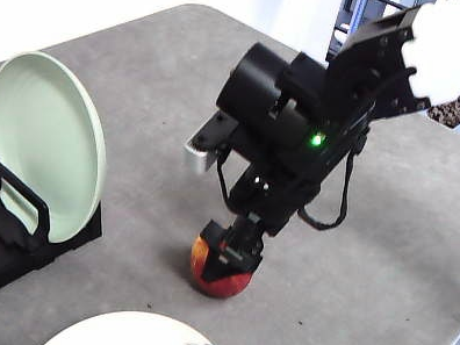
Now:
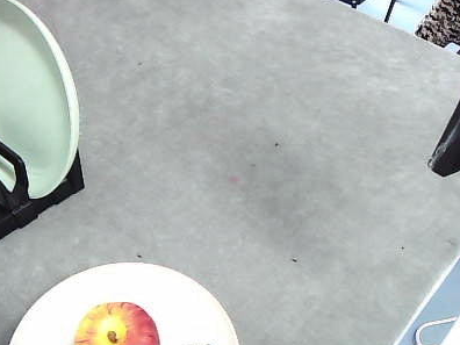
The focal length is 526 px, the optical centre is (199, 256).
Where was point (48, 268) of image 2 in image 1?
[59, 311]
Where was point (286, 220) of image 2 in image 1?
[294, 282]
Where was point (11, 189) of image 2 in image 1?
[32, 232]
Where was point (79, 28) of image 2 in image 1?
[110, 86]
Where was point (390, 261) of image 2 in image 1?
[395, 332]
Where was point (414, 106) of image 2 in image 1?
[423, 183]
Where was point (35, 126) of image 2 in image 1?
[62, 174]
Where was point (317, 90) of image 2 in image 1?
hidden
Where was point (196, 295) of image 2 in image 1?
out of view
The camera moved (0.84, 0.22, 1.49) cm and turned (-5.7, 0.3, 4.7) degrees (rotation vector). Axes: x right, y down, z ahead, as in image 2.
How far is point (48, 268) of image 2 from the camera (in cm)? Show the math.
Same point in image 1: (59, 311)
Lens distortion: small
Corrected for the turn = (59, 311) rotated by (5.7, -0.3, -4.7) degrees = (60, 270)
Disparity in x = 60 - 48 = 12 px
Pixels from centre = 60 - 199 = -139 px
Depth = (focal length * move right - pixels from centre * move ahead) / disparity = (526 * 0.84 - (-139) * 1.49) / 12 = (441.84 - (-207.11)) / 12 = 648.95 / 12 = 54.1 cm
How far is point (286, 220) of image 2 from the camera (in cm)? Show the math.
Same point in image 1: (294, 282)
Lens distortion: small
Corrected for the turn = (294, 282) rotated by (5.7, -0.3, -4.7) degrees = (291, 222)
Disparity in x = 291 - 286 = 5 px, too small to triangulate
Depth by eye ~ 59.9 cm
